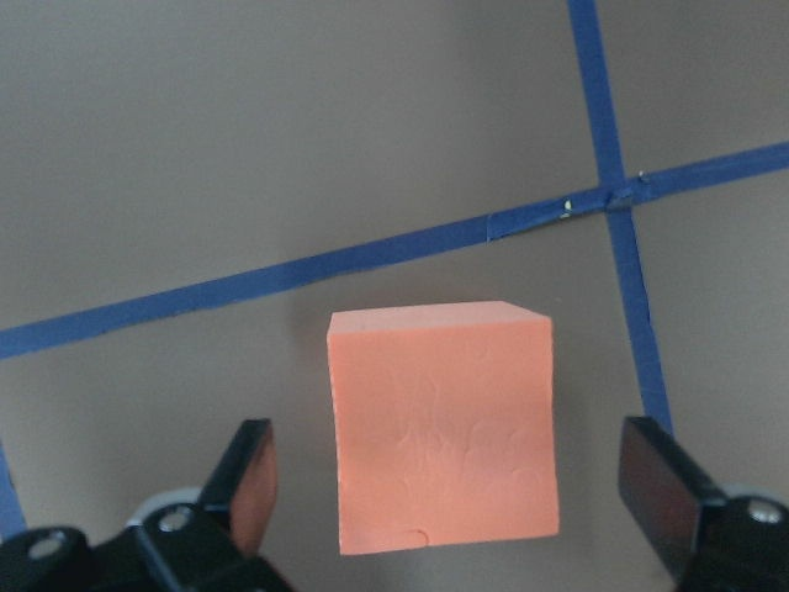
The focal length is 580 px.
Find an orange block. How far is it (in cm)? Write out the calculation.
Position in the image: (441, 387)
Edges: (335, 432), (551, 420)
Size in pixels = √((551 − 335)² + (432 − 420)²) = 216 px
Physical size ≈ 5.9 cm
Distance from the camera = focal length × physical size ÷ size in pixels = 580 × 5.9 ÷ 216 = 15.8 cm
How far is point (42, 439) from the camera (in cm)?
20.9
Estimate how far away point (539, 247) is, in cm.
21.6
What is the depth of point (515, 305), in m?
0.22
